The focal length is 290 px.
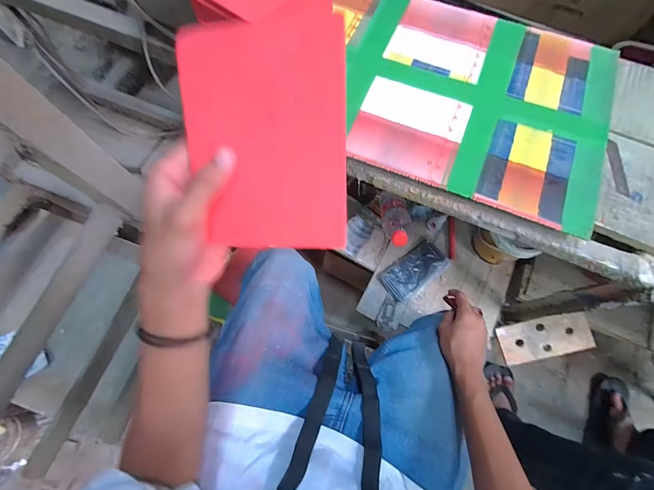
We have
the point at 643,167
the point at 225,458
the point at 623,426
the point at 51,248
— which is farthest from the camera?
the point at 623,426

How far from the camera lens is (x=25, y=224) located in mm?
662

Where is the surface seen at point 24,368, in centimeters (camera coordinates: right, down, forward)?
(-34.5, 14.1, 33.0)

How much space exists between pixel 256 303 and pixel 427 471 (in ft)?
1.05

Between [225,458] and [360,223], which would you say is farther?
[360,223]

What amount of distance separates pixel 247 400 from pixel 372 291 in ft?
1.33

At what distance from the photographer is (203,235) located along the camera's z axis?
20.6cm

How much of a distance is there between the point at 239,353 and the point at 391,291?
0.41 meters

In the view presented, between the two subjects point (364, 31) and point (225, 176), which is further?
point (364, 31)

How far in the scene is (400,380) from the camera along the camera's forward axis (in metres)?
0.44

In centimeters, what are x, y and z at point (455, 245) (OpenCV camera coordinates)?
(32.9, 0.2, 73.8)

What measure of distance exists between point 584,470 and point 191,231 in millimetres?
740

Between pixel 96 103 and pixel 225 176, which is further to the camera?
pixel 96 103

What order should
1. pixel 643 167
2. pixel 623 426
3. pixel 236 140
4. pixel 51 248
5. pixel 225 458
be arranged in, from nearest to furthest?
pixel 236 140 → pixel 225 458 → pixel 643 167 → pixel 51 248 → pixel 623 426

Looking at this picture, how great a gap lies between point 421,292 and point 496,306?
18.7 cm

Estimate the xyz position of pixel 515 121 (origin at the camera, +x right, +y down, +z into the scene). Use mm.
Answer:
(307, -201, 472)

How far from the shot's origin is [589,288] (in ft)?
1.65

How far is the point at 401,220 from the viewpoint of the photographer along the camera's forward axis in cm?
66.2

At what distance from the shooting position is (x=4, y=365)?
1.040 feet

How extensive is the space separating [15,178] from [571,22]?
59.91 inches

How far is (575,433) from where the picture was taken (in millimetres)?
876

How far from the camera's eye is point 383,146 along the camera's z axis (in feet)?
1.49

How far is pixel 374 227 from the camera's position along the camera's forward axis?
0.76 m
